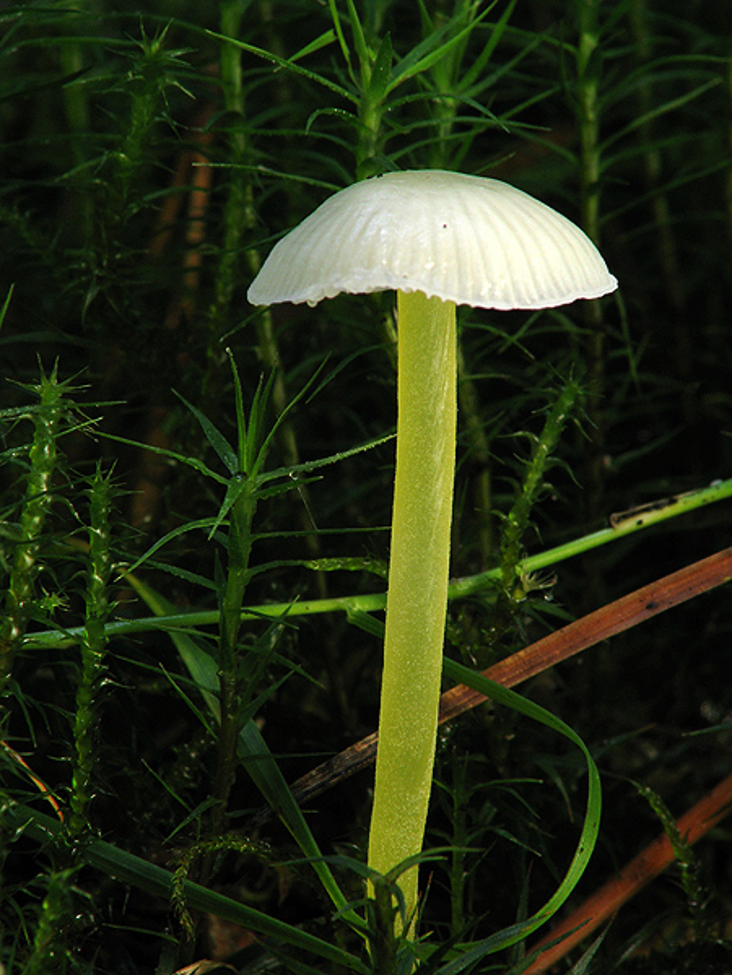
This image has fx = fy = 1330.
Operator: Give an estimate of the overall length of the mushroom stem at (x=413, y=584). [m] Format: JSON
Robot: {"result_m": 0.052}
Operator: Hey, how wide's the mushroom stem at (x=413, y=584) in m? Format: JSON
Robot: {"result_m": 0.004}
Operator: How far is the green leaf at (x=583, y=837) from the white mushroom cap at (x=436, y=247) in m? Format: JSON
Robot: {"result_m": 0.051}
